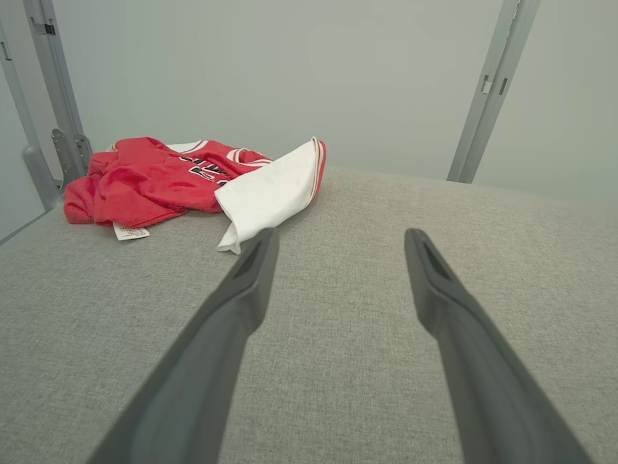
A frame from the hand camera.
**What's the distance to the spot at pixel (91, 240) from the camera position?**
The spot at pixel (91, 240) appears at a camera distance of 28.1 cm.

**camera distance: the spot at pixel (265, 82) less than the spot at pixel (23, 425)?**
No

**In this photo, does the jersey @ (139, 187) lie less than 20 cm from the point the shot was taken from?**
No

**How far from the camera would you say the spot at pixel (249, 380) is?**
Looking through the camera, the spot at pixel (249, 380) is about 18.7 cm away.

